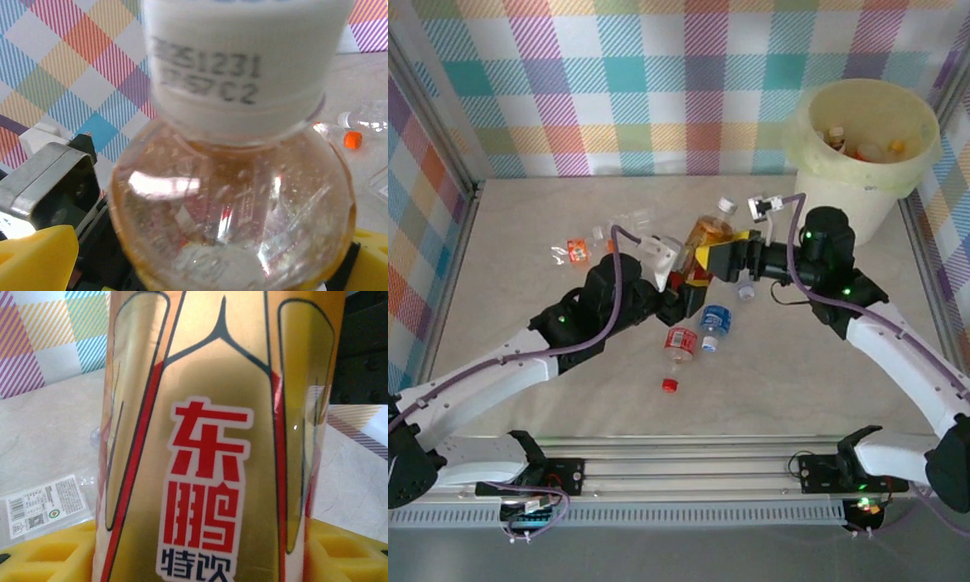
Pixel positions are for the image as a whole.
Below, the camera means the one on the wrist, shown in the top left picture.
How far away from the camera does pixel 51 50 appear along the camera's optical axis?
58.2cm

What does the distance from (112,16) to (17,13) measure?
0.689 ft

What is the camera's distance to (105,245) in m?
0.156

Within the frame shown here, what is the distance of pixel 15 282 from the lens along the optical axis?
0.063 metres

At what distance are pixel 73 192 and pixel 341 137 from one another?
1.618ft

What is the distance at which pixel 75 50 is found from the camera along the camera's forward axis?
602mm

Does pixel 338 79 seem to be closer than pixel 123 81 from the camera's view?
Yes

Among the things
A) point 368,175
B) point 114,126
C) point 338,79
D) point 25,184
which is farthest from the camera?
point 114,126

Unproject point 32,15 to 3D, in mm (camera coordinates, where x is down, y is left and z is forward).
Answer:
(-304, 372, 551)

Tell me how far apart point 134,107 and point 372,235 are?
673 mm

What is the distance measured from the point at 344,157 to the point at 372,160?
0.044 m

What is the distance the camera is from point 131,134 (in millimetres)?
713

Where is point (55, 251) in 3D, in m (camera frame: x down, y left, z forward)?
(0.035, 0.046, 0.080)

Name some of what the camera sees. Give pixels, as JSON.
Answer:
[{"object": "white cap", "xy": [242, 55]}]

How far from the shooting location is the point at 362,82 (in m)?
0.518

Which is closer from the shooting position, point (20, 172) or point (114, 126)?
point (20, 172)

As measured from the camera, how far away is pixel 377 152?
39.9 cm

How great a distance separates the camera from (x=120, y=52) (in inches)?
25.22
